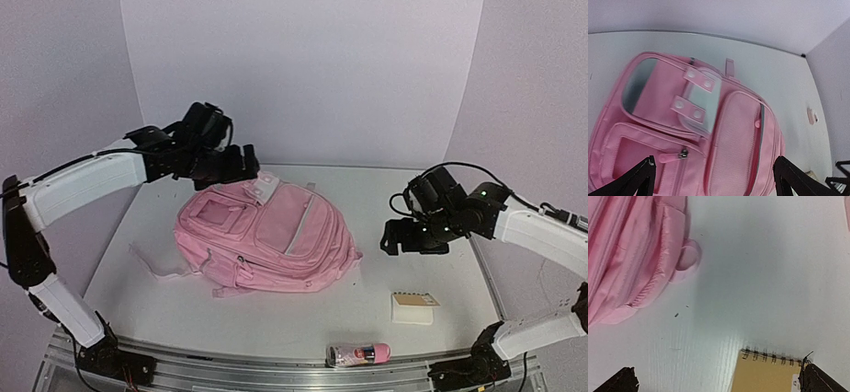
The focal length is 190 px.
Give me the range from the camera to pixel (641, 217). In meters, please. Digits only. 0.187
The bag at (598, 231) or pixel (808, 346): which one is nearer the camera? bag at (598, 231)
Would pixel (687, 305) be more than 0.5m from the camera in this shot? no
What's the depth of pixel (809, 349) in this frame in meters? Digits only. 0.238
